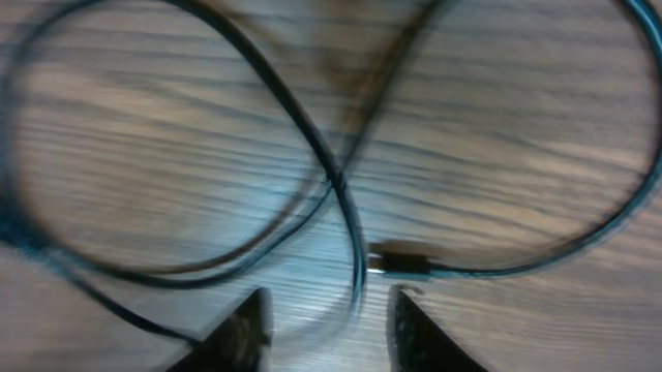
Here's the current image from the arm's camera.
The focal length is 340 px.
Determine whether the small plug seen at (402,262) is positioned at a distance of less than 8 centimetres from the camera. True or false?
False
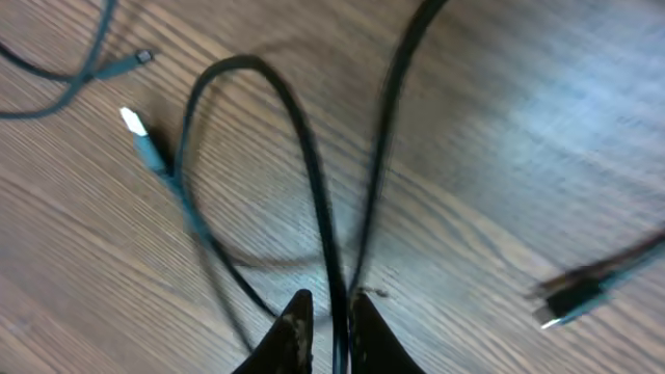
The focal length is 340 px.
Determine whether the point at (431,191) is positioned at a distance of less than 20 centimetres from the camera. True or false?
True
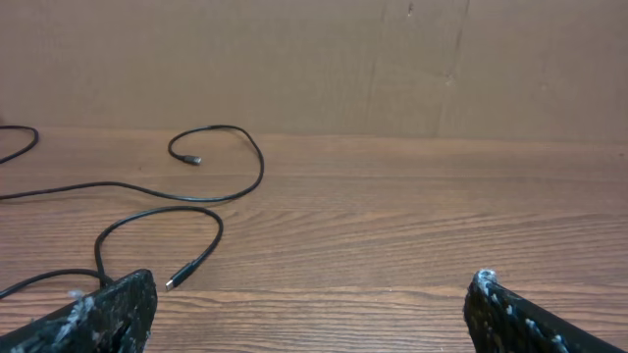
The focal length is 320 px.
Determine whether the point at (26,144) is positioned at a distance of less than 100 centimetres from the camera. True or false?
True
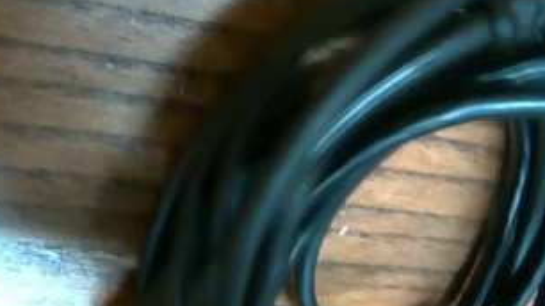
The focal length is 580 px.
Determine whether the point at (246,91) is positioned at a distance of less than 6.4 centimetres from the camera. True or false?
False
